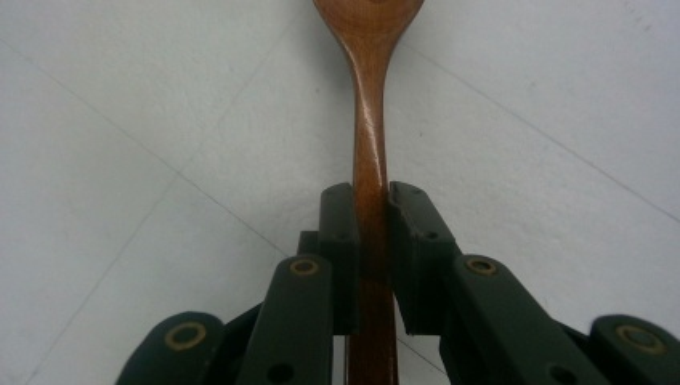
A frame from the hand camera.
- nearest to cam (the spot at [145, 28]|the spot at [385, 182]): The spot at [385, 182].
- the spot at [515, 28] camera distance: 5 in.
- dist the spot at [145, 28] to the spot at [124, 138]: 2 in.
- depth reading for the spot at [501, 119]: 5 in.
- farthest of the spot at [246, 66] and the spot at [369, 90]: The spot at [246, 66].
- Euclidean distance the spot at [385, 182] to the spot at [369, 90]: 1 in.
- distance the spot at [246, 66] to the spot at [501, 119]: 4 in.
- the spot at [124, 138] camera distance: 5 in.
